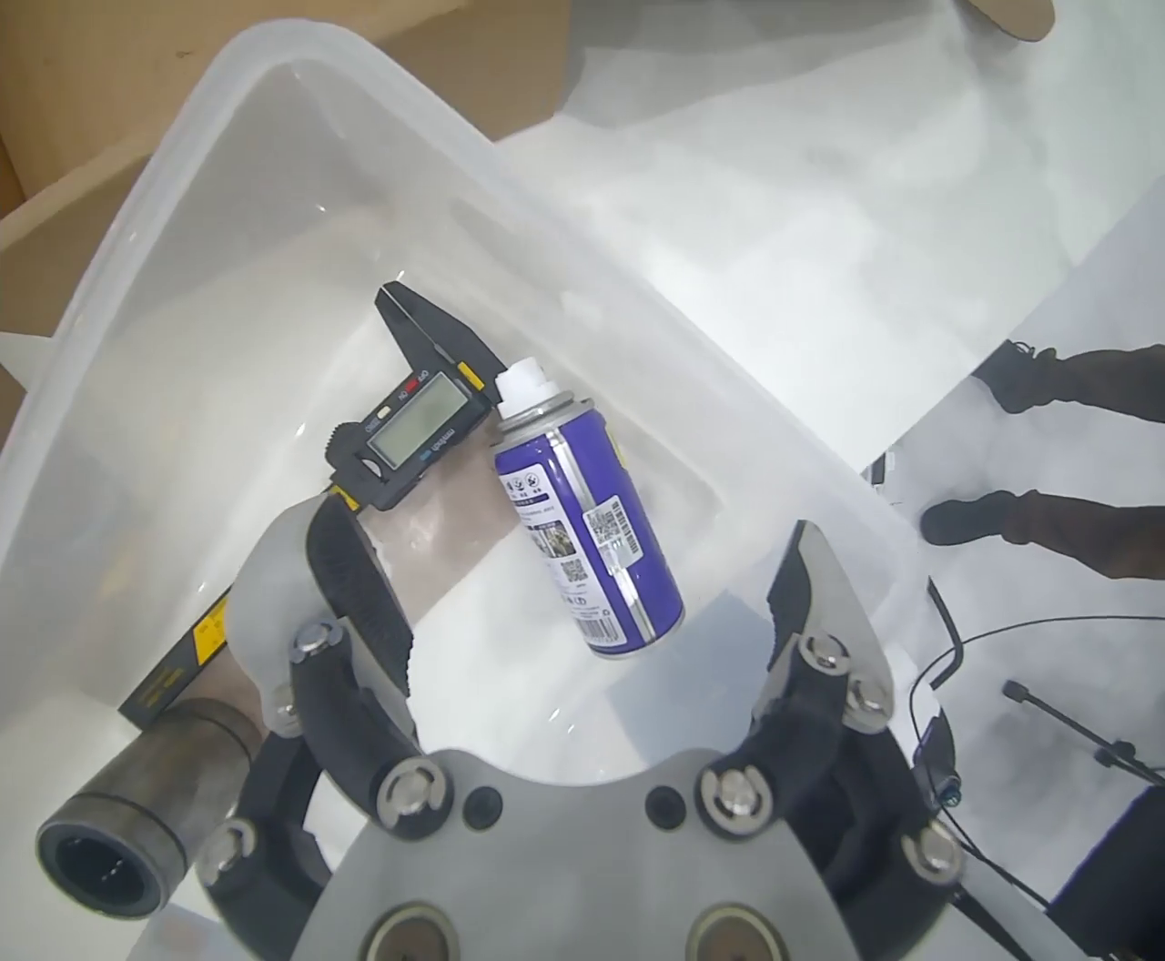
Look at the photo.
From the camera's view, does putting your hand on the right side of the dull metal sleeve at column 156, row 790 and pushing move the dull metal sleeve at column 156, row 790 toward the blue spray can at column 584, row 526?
no
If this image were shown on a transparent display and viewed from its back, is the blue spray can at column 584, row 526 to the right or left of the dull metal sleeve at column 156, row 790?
left
